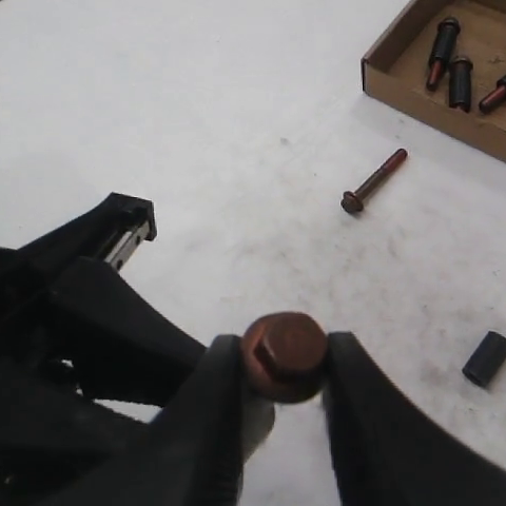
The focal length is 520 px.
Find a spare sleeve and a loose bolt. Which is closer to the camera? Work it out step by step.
Spare sleeve: pixel (487, 358), depth ~ 34.4 cm
Loose bolt: pixel (373, 179), depth ~ 41.9 cm
Depths: 34.4 < 41.9
Answer: spare sleeve
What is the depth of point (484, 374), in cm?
34.1
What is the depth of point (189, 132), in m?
0.48
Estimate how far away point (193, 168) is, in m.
0.46
